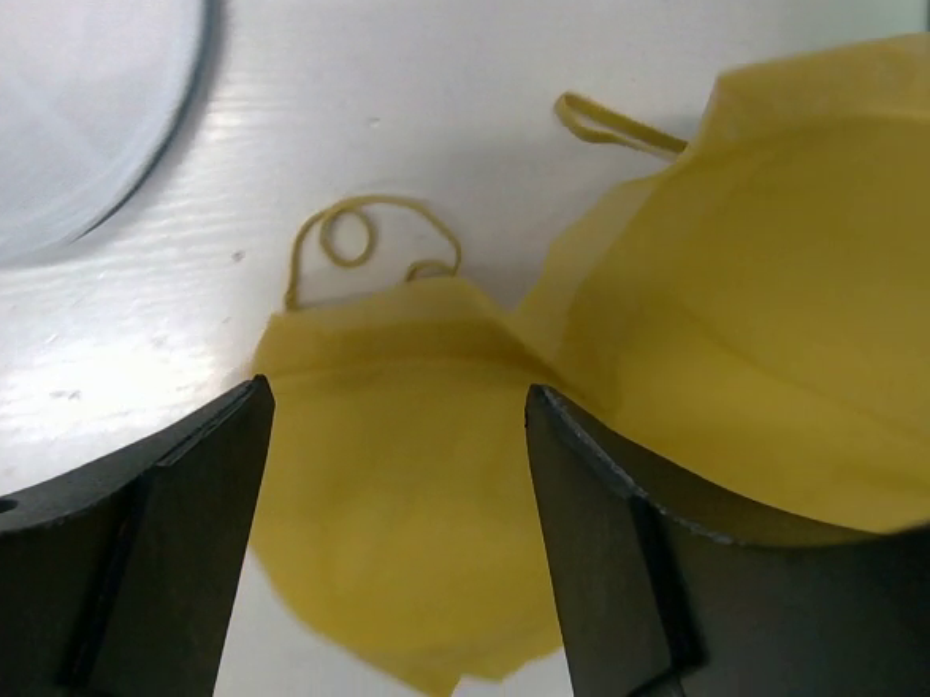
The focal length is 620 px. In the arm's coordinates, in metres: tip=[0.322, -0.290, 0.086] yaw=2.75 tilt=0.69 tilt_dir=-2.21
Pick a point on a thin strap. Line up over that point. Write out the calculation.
Thin strap: pixel (354, 205)
Spot straight below the gripper: (366, 329)
Offset right in the picture: about -0.002 m
Offset up in the picture: about 0.042 m
Picture right, in the arm's axes = (cos(yaw), sin(yaw)) = (cos(2.75), sin(2.75)) = (-0.924, 0.382)
Picture up, in the arm's axes = (-sin(yaw), cos(yaw)) = (-0.382, -0.924)
Move = offset right * picture right + offset up * picture up = -0.002 * (-0.924, 0.382) + 0.042 * (-0.382, -0.924) = (-0.014, -0.040) m
New position = tip + move = (0.322, -0.290) + (-0.014, -0.040) = (0.308, -0.330) m
Distance to move = sqrt((-0.014)^2 + (-0.040)^2) = 0.042 m
Lined up before moving (within 0.02 m)? 0.042 >= 0.02, so no
